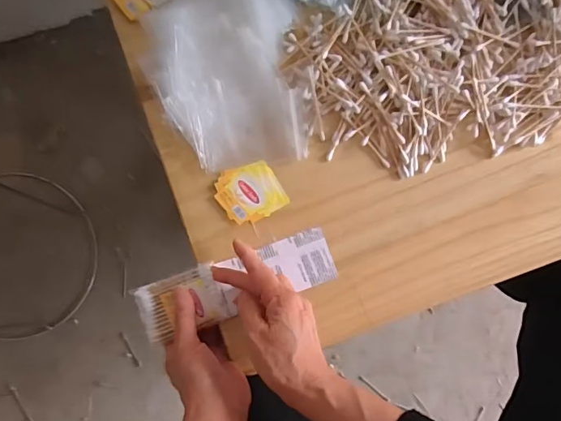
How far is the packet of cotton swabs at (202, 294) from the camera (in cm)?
42.7
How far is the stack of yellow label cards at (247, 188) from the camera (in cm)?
44.6
